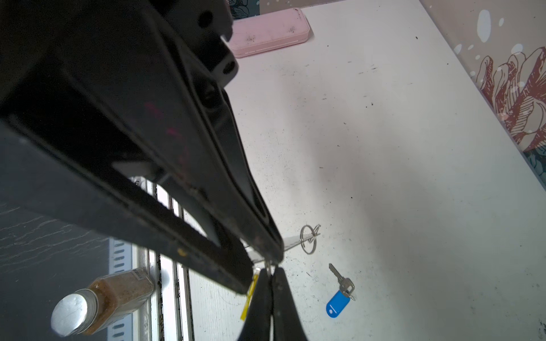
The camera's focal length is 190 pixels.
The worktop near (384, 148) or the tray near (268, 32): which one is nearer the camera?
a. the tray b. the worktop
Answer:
b
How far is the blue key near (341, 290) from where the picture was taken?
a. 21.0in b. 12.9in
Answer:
b
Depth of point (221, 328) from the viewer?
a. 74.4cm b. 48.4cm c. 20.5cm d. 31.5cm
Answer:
d
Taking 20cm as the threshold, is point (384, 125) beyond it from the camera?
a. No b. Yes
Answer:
b
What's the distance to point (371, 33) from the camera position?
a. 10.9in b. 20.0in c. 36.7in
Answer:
b
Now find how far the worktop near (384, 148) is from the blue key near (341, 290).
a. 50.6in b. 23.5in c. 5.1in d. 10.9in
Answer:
d
